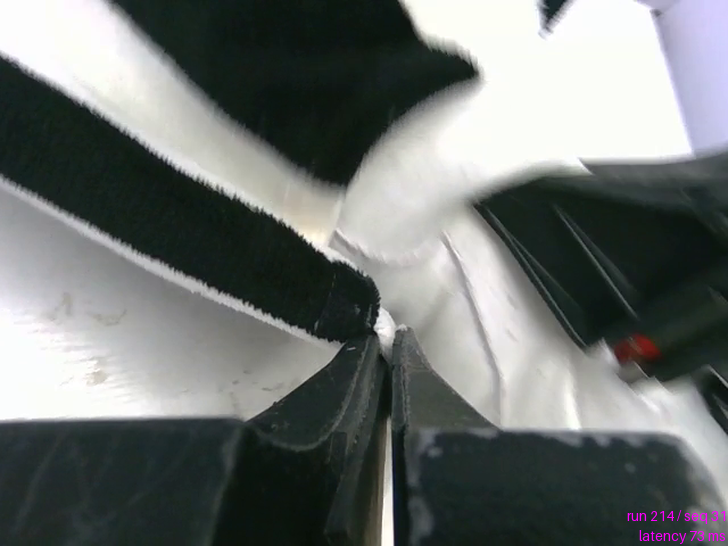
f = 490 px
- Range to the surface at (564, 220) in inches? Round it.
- 7 in
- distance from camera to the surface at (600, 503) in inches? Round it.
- 1 in
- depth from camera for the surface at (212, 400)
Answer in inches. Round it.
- 12 in
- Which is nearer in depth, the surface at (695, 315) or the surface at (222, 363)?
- the surface at (695, 315)
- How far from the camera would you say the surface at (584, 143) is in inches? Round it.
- 21 in
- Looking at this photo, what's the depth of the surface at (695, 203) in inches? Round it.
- 6 in
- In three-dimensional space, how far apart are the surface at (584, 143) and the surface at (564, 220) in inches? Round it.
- 17 in
